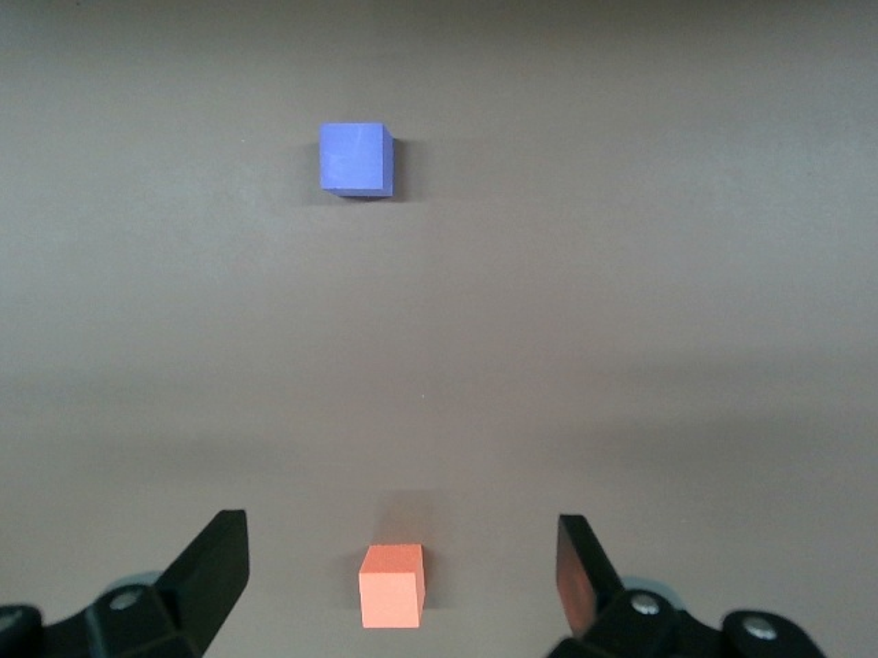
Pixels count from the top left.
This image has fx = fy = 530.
> Sliding a ruler held flat across the picture from its top edge downward, which of the orange block @ <391, 586> or the purple block @ <357, 159> does the ruler reach first?
the purple block
> If the gripper closed right now aiming at the purple block @ <357, 159>, on which side of the purple block @ <357, 159>, from the camera's view, would the gripper close, left or right?
right
